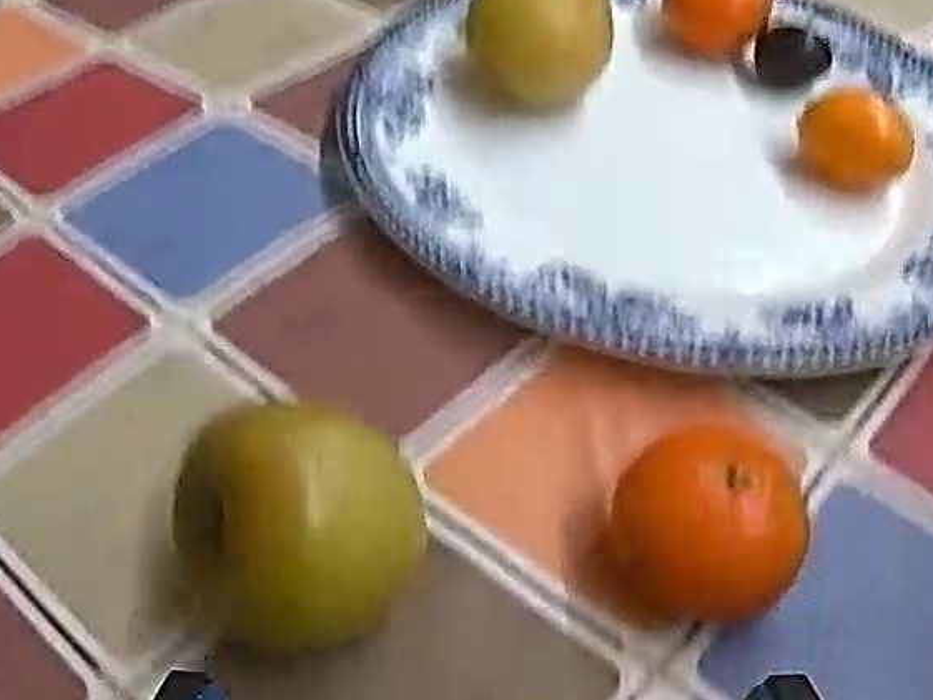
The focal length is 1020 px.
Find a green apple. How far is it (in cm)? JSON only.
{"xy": [298, 514], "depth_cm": 17.2}
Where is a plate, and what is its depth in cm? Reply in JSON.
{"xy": [649, 221], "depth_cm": 28.3}
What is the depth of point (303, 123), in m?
0.316
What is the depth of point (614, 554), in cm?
21.7
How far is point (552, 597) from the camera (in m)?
0.210
